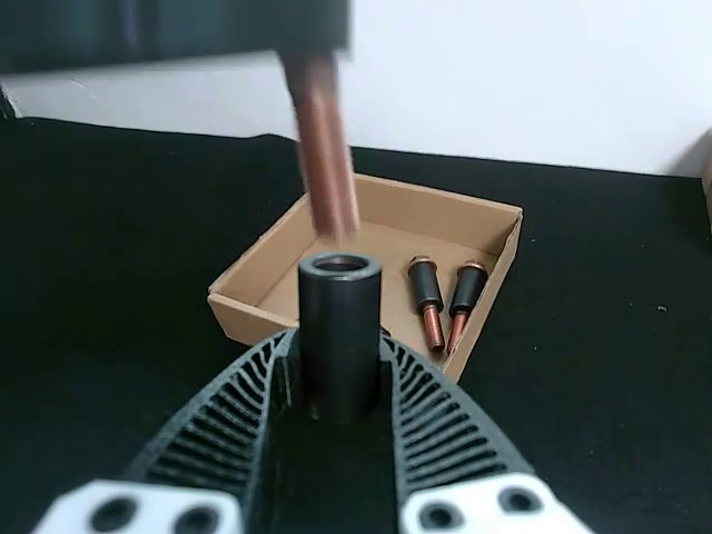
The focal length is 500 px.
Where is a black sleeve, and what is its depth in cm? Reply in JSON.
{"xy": [339, 295], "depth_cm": 11.1}
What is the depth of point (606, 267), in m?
0.360
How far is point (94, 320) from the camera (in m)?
0.369
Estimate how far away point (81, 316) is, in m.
0.374
